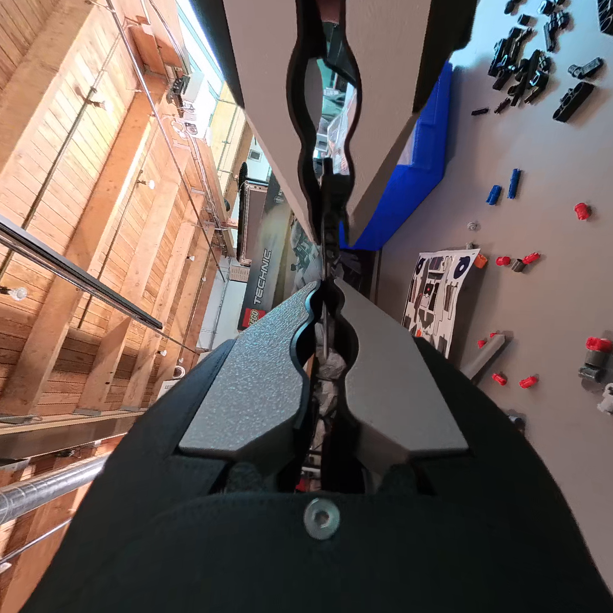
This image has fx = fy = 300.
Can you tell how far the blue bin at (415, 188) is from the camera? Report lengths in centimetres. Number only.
40.5
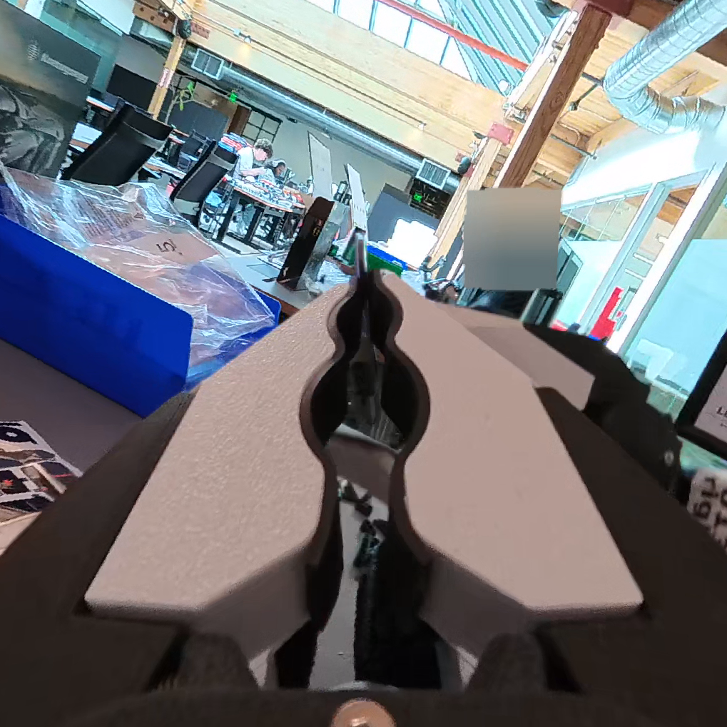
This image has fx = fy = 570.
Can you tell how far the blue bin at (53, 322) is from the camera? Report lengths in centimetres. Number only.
47.8
